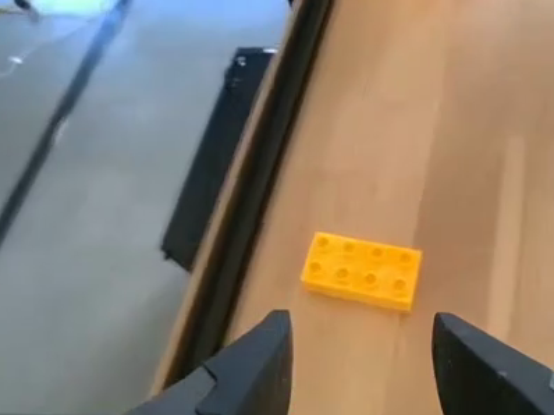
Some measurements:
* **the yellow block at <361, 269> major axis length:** 6.5 cm
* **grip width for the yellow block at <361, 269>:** 3.6 cm
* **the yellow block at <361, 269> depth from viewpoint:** 26.1 cm
